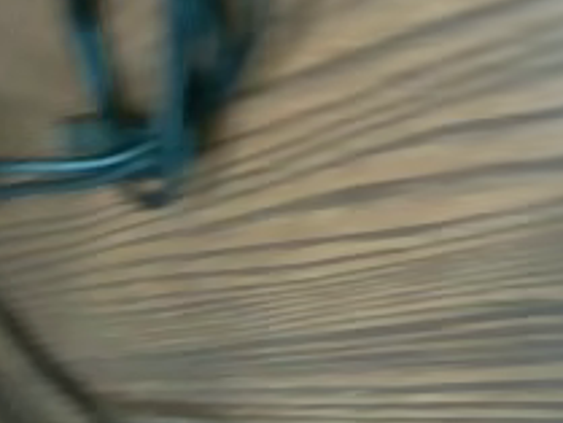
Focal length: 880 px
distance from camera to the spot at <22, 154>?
approx. 12.2 in

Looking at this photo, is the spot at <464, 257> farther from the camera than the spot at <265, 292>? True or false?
false

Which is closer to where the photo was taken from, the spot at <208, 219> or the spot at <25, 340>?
the spot at <208, 219>

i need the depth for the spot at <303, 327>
approx. 9.1 in

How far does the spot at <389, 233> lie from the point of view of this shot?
approx. 8.0 in

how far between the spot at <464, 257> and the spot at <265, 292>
approx. 2.6 in

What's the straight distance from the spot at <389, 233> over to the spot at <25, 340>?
approx. 7.7 in

